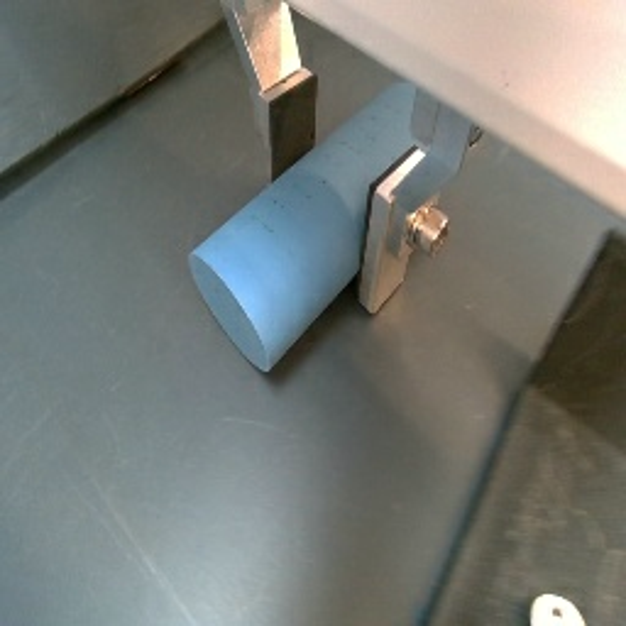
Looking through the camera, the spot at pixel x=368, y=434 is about 12 cm away.
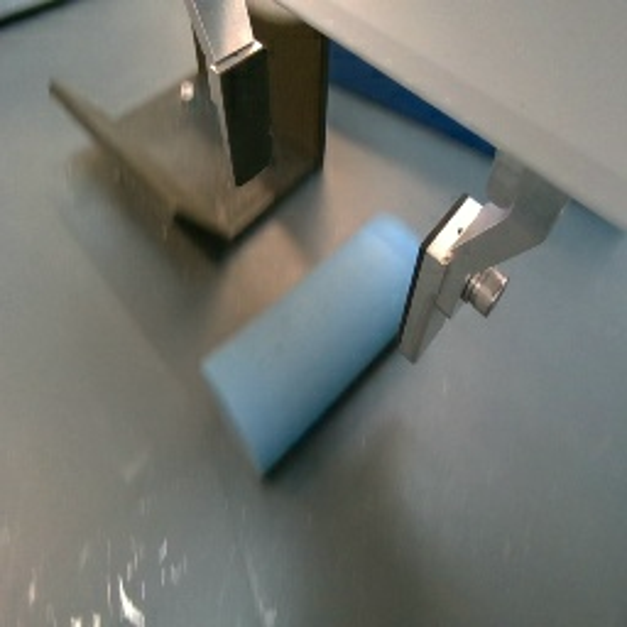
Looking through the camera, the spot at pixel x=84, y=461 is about 15 cm away.
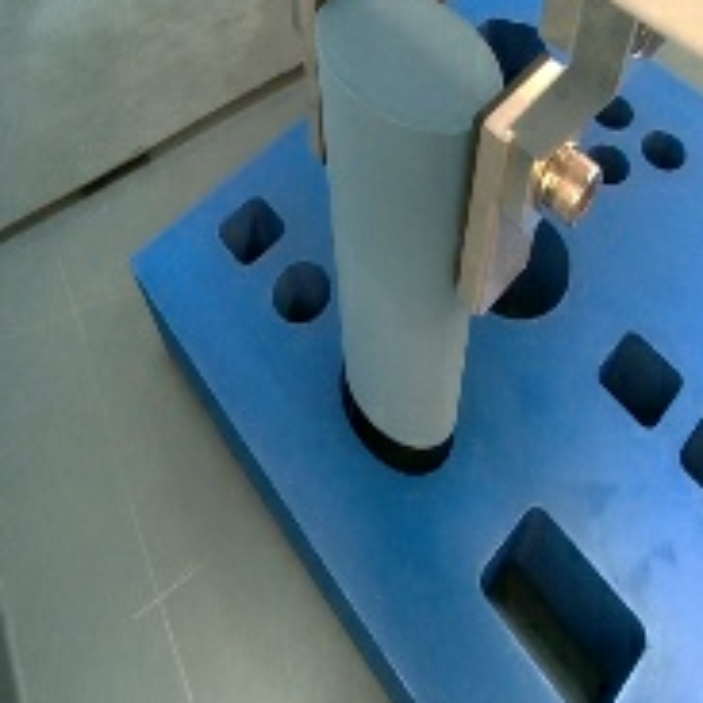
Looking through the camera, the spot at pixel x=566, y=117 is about 10 cm away.
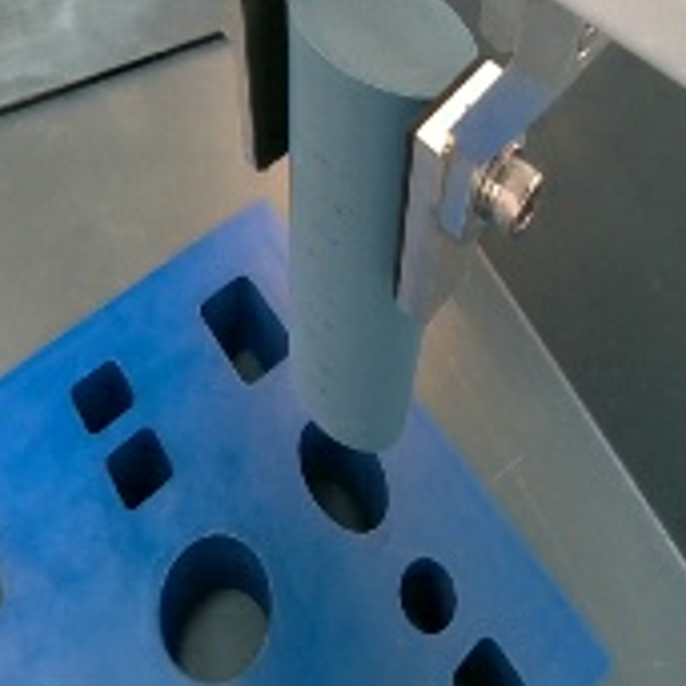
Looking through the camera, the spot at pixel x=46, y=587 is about 24 cm away.
